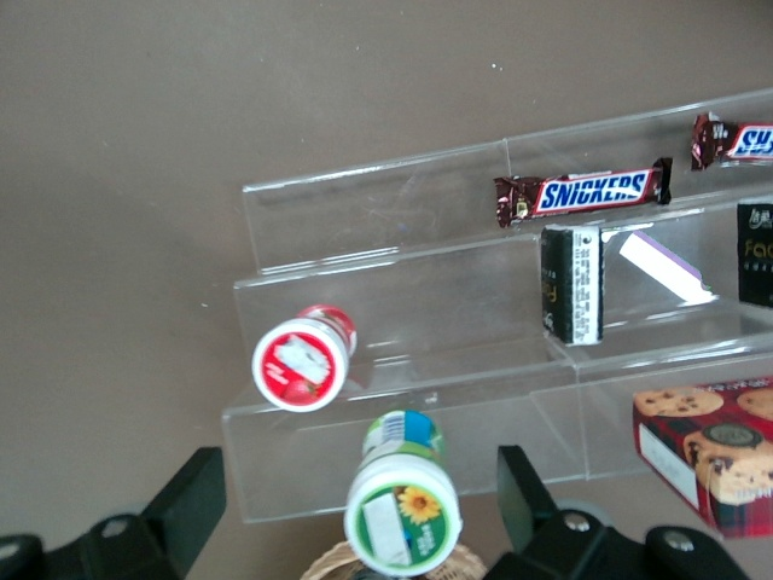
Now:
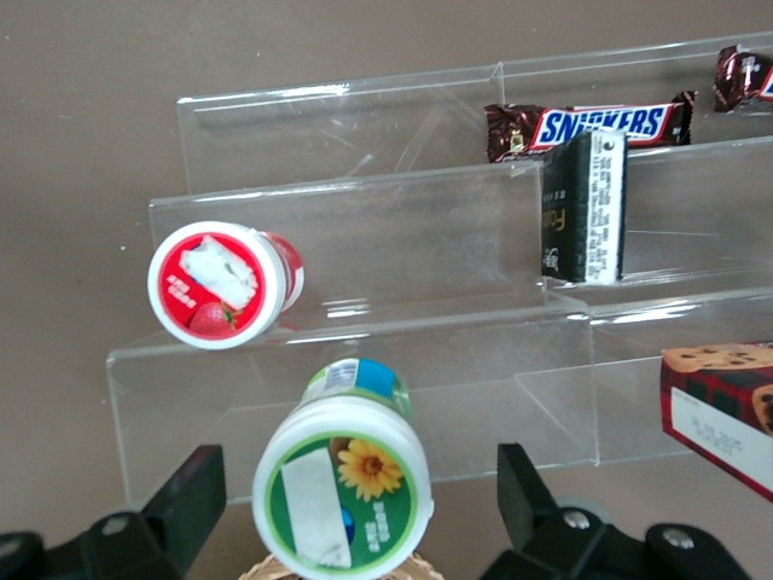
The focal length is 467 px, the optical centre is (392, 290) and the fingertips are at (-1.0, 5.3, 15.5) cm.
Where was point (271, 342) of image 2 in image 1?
[340, 399]
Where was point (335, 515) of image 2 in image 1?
[398, 533]
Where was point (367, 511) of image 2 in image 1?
[418, 531]
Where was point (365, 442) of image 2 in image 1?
[415, 488]
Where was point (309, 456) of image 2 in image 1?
[380, 498]
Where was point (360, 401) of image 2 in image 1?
[409, 458]
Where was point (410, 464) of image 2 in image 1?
[443, 501]
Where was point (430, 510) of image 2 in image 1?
[459, 527]
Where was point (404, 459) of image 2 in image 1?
[439, 498]
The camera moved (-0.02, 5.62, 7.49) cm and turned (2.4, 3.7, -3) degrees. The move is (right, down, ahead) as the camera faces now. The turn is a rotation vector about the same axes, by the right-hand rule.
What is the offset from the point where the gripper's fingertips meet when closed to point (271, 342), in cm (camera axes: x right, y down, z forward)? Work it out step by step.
Match in image 1: (340, 399)
Lens distortion: small
With the camera's turn undone = (340, 399) rotated by (-2.4, -3.7, 3) degrees = (302, 417)
Disparity in y = 417 - 342 = 75 px
Pixels from centre = 417 - 290 = 127 px
Depth = (focal length * move down - pixels from centre * move ahead) / disparity = (467 * 5.62 - 127 * 7.49) / 75 = (2624.54 - 951.23) / 75 = 1673.31 / 75 = 22.3 cm
Right of the camera = (x - centre x) * depth / focal length = (271 - 392) * 22.3 / 467 = -5.8 cm
Down from the camera = (y - centre y) * depth / focal length = (342 - 290) * 22.3 / 467 = 2.5 cm
Offset = (right, down, depth) - fingertips = (-5.8, 2.5, 22.3) - (-1.0, 5.3, 15.5) = (-4.8, -2.8, 6.8) cm
Between the fingers? no
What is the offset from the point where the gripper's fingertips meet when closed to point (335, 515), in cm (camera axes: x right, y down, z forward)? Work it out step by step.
Match in image 1: (398, 533)
Lens distortion: small
With the camera's turn undone = (398, 533) rotated by (-2.4, -3.7, 3) degrees = (354, 558)
Disparity in y = 558 - 515 = 43 px
Pixels from centre = 558 - 290 = 268 px
Depth = (focal length * move down - pixels from centre * move ahead) / disparity = (467 * 5.62 - 268 * 7.49) / 43 = (2624.54 - 2007.32) / 43 = 617.22 / 43 = 14.4 cm
Right of the camera = (x - centre x) * depth / focal length = (335 - 392) * 14.4 / 467 = -1.8 cm
Down from the camera = (y - centre y) * depth / focal length = (515 - 290) * 14.4 / 467 = 6.9 cm
Offset = (right, down, depth) - fingertips = (-1.8, 6.9, 14.4) - (-1.0, 5.3, 15.5) = (-0.8, 1.6, -1.1) cm
Between the fingers? maybe
